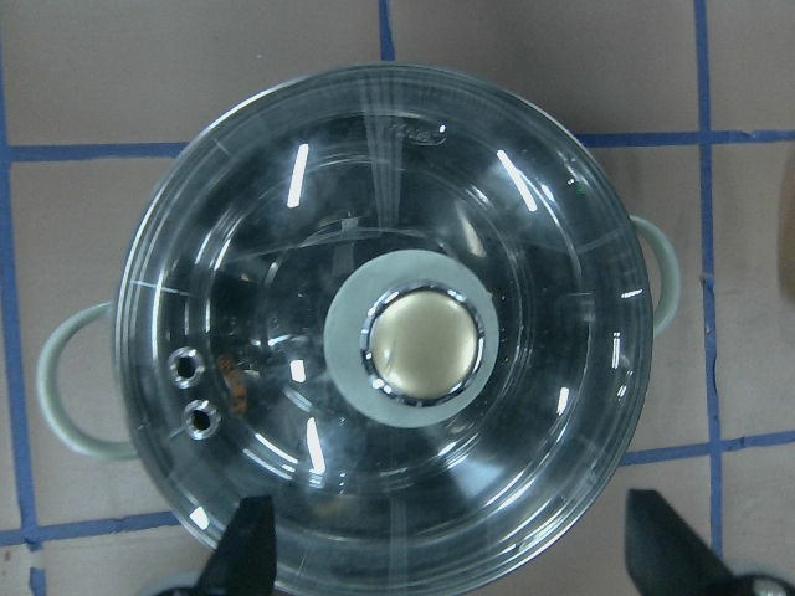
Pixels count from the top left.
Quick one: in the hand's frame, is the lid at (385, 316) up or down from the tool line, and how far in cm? Up 4.8 cm.
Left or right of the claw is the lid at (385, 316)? Left.
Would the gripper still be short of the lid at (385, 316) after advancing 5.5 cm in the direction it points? No.
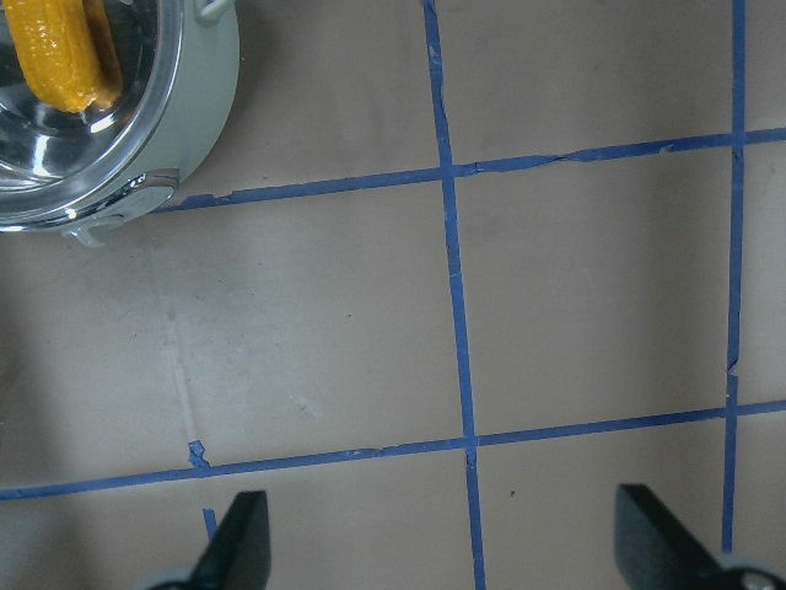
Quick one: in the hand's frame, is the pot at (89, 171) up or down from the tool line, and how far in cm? Up 11.3 cm.
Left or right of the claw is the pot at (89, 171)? Left.
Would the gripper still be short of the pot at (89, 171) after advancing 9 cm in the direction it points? Yes.
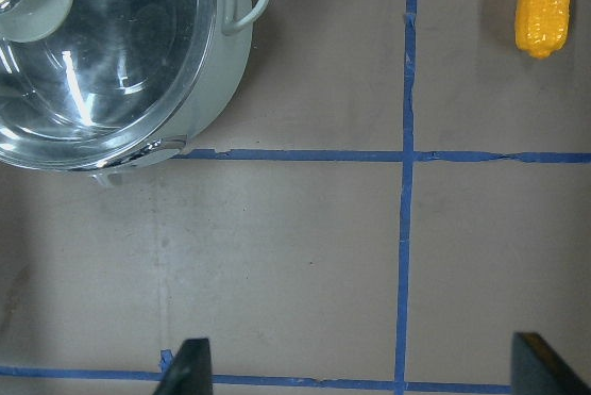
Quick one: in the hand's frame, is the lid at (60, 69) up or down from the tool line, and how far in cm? Up 11.5 cm.
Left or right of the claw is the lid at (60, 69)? Left.
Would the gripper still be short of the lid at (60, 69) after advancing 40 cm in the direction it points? No.
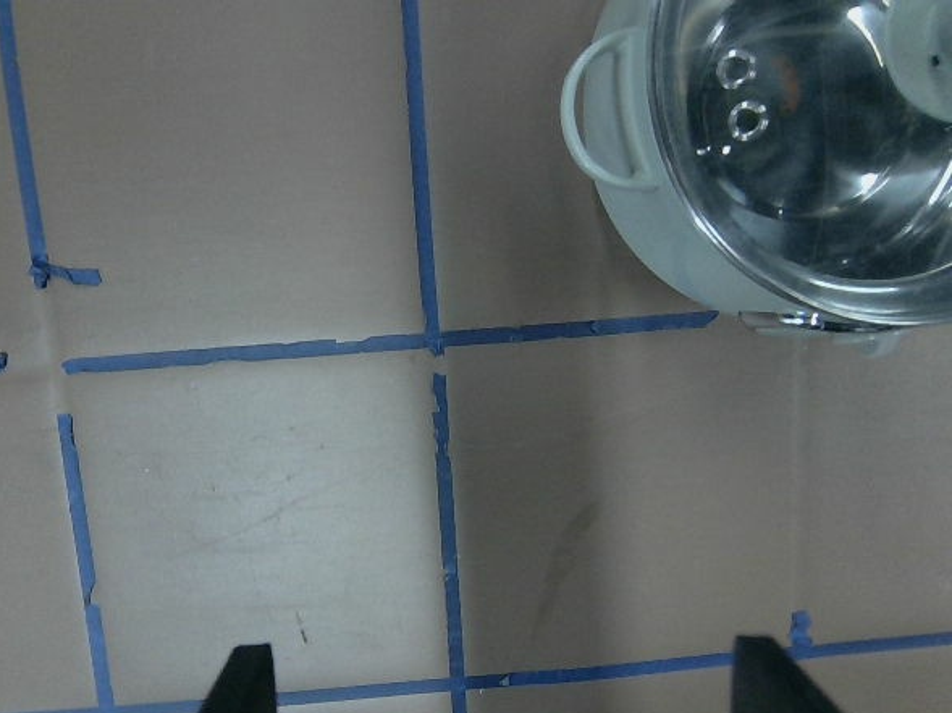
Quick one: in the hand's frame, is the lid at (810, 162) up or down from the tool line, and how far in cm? Up 15.8 cm.
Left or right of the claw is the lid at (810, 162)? Right.
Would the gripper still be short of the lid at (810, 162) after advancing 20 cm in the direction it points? Yes.
